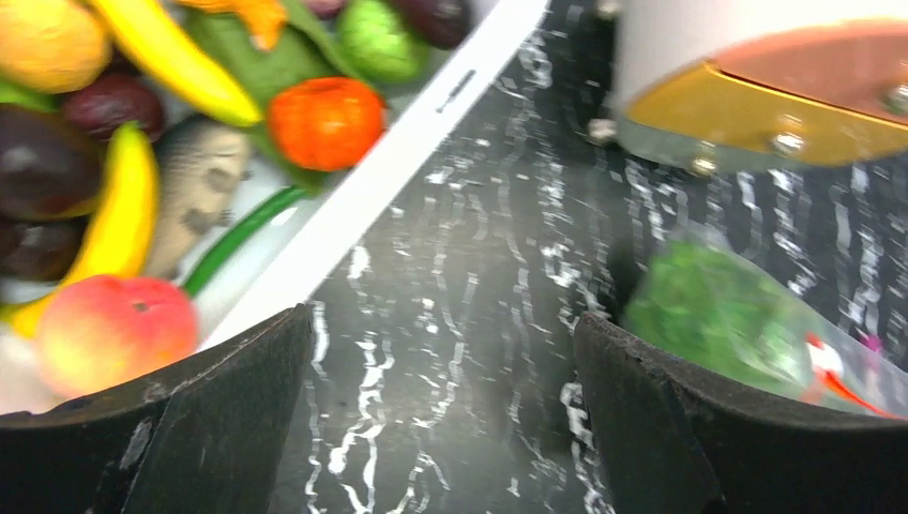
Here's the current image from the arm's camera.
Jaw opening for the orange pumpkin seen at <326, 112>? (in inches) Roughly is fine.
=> roughly 3 inches
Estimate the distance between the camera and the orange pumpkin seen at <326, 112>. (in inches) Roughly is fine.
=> roughly 12 inches
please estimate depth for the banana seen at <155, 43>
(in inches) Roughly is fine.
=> roughly 11 inches
